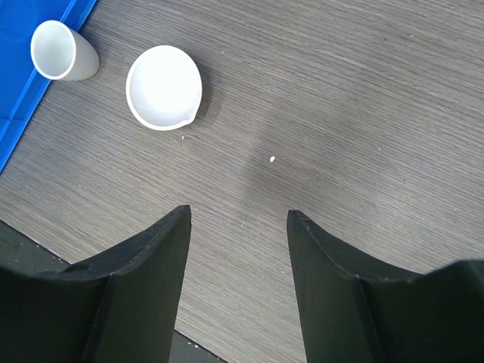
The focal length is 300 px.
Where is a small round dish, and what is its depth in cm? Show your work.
Pixel: (163, 82)
Opposite edges: (163, 45), (163, 130)
Apparent size = 130 − 45 = 85 px
Actual size ≈ 6.5 cm
Distance = focal length × actual size ÷ apparent size = 300 × 6.5 ÷ 85 = 22.9 cm
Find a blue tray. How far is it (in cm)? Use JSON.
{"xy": [23, 86], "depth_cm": 26.6}
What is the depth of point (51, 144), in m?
0.292
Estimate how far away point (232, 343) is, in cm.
27.2
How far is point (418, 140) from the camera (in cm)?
21.6
